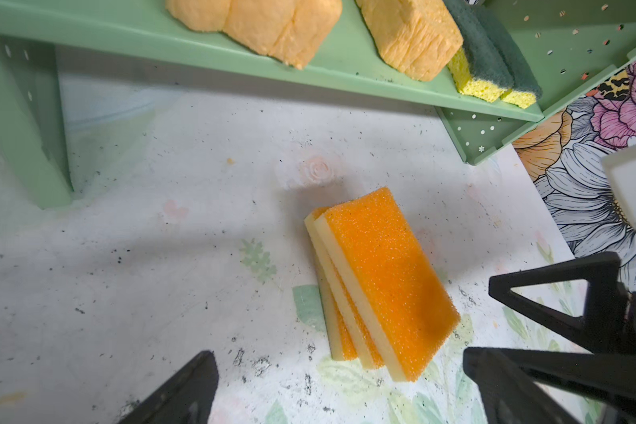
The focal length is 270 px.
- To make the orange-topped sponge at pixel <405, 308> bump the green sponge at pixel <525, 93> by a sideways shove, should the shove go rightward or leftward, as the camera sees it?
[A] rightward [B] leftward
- [A] rightward
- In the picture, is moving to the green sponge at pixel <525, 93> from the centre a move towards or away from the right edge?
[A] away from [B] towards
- [B] towards
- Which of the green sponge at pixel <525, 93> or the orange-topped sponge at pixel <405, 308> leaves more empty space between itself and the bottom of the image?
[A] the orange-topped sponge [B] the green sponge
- [B] the green sponge
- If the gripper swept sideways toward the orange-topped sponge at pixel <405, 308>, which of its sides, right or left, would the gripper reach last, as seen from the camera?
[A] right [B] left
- [A] right
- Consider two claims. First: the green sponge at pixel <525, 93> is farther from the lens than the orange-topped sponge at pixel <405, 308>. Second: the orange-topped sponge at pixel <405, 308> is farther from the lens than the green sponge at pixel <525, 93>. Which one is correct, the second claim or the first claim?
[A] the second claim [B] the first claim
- [B] the first claim
